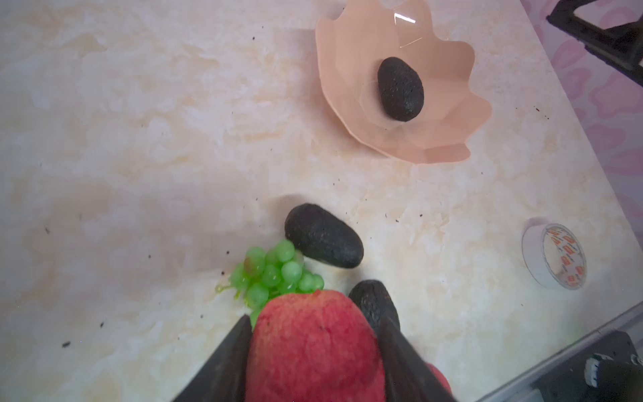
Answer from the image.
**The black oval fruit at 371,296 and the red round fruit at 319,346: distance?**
around 16 cm

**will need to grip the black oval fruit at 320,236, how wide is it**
around 5 cm

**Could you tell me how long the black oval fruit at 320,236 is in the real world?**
around 9 cm

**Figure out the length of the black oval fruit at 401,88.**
around 9 cm

